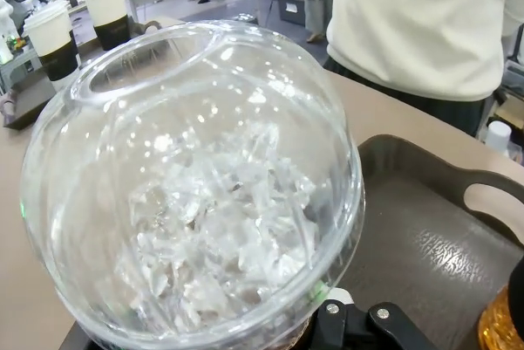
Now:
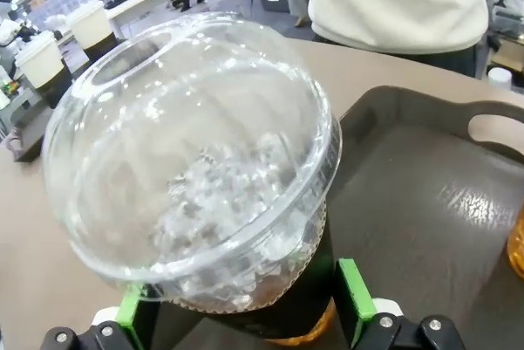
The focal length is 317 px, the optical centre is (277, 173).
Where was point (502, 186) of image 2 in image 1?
[486, 260]
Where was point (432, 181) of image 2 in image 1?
[418, 243]
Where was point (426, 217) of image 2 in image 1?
[405, 280]
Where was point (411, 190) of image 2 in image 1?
[396, 249]
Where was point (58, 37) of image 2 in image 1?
[73, 4]
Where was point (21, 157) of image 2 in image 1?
[11, 123]
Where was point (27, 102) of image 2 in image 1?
[29, 62]
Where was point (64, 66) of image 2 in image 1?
[70, 40]
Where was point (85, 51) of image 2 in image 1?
[95, 28]
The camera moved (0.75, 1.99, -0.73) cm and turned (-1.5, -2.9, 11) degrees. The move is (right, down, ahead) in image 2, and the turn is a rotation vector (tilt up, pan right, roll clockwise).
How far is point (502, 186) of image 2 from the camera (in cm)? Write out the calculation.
Match in image 1: (486, 260)
Lens distortion: too large to triangulate
Depth ≈ 20.8 cm
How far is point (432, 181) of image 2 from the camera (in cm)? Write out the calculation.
Match in image 1: (418, 243)
Lens distortion: too large to triangulate
Depth ≈ 23.3 cm
